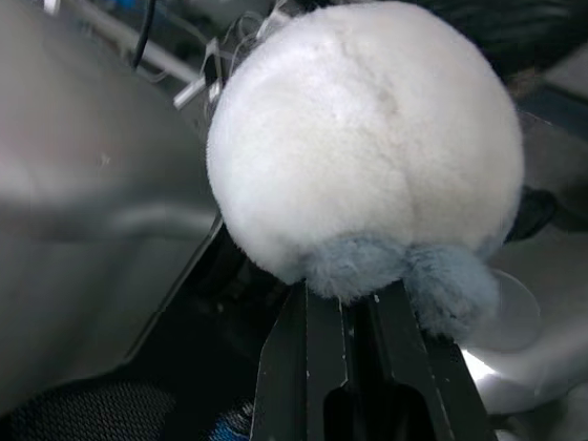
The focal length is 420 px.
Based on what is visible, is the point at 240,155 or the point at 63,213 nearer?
the point at 240,155

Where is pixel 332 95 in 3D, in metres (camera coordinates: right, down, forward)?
(0.007, -0.023, 0.075)

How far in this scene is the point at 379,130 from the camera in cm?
7.2

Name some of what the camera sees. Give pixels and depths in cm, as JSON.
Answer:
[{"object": "fluffy white ball", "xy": [368, 144], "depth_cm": 7.2}]

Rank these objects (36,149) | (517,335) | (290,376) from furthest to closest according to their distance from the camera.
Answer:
(517,335) > (36,149) > (290,376)

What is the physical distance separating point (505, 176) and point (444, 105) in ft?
0.063

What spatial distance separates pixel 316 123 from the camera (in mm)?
75

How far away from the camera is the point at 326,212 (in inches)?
2.84

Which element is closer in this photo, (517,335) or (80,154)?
(80,154)

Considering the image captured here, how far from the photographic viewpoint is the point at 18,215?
101 mm

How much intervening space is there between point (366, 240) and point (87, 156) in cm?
8.5

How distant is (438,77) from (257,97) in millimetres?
34

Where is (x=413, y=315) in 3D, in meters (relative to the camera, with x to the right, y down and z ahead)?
(0.019, 0.016, 0.067)

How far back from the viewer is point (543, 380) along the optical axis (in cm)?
24.2

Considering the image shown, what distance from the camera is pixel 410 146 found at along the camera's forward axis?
0.072m

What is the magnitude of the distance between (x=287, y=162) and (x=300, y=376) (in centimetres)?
3.6

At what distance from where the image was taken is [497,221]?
0.079 meters

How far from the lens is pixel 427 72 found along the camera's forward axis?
0.076 meters
